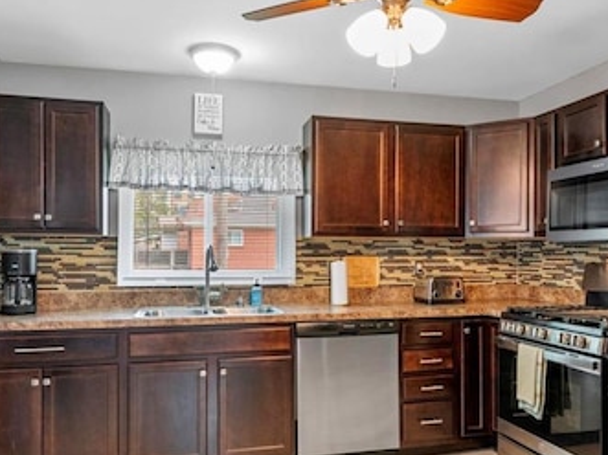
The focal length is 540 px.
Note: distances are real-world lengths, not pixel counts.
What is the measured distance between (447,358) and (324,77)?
203 centimetres

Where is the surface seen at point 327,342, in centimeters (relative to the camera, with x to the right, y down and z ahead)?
(14, 68, 319)

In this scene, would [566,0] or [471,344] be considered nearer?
[566,0]

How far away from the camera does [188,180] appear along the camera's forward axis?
11.5 feet

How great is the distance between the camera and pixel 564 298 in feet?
12.4

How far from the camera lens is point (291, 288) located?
12.5 feet

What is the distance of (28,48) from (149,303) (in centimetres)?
169

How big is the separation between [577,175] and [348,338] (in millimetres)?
1603

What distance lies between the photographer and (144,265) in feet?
11.8

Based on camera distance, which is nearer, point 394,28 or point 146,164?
point 394,28

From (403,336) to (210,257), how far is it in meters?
1.33

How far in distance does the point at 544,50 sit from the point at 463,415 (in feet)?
7.48

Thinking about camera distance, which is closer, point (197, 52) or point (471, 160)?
point (197, 52)

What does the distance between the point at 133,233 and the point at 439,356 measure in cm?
214

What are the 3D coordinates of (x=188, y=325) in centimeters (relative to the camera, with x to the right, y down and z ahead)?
(-65, 55, 300)

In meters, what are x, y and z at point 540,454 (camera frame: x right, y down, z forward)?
(1.25, 1.20, 2.82)

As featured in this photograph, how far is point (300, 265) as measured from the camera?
384cm

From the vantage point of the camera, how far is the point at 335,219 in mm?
3571

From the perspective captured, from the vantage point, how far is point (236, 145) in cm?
368

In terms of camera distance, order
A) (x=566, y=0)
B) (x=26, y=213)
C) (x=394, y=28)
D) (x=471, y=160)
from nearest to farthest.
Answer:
(x=394, y=28) → (x=566, y=0) → (x=26, y=213) → (x=471, y=160)

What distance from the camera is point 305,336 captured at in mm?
3158

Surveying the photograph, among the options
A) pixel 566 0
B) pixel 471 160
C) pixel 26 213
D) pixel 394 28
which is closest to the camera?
pixel 394 28

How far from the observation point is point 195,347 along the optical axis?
302 cm
